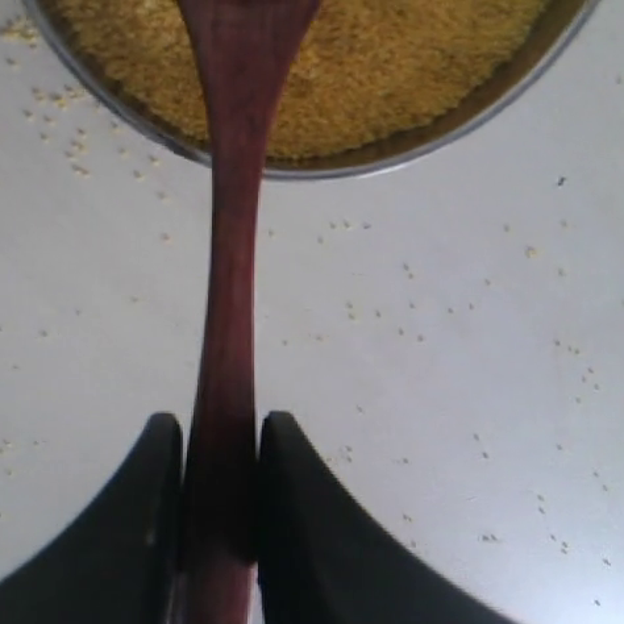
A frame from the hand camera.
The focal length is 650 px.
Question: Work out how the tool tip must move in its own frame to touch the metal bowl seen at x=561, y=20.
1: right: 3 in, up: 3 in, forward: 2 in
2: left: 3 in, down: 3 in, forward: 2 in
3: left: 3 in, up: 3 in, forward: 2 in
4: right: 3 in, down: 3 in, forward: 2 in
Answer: 1

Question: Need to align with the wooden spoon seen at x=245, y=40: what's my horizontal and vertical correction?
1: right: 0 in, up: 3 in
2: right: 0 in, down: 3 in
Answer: 1

